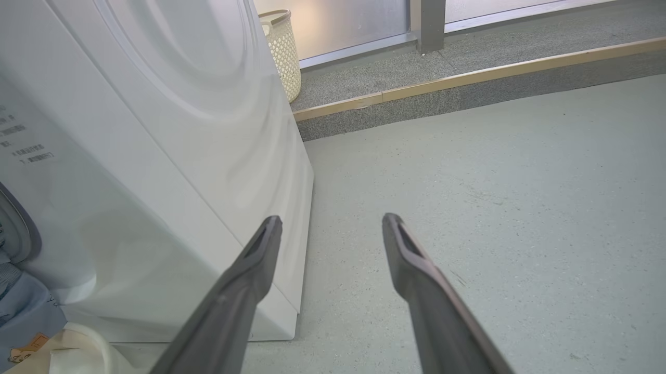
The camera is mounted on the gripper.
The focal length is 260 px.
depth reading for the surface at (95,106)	17.3 centimeters
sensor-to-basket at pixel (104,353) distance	31.5 centimeters
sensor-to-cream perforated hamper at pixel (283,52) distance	81.2 centimeters
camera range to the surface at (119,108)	19.1 centimeters
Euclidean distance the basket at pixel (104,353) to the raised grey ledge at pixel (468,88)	105.5 centimeters
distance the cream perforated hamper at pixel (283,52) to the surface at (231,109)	56.3 centimeters
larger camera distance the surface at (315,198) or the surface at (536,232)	The surface at (315,198)
